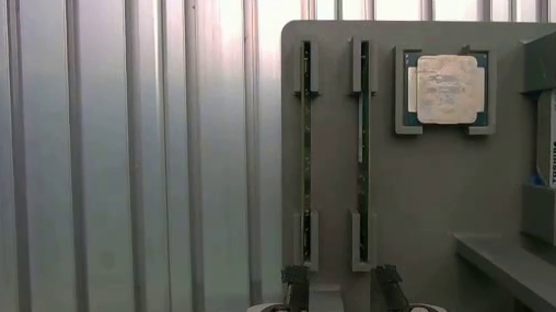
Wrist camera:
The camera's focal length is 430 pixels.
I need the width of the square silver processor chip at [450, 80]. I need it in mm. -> 43
